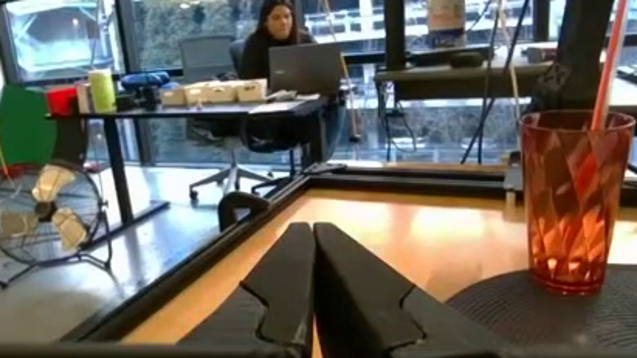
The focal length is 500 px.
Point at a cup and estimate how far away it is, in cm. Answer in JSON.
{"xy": [574, 155], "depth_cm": 43.4}
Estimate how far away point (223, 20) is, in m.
3.746
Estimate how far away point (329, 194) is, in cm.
83.7
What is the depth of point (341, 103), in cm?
252.8
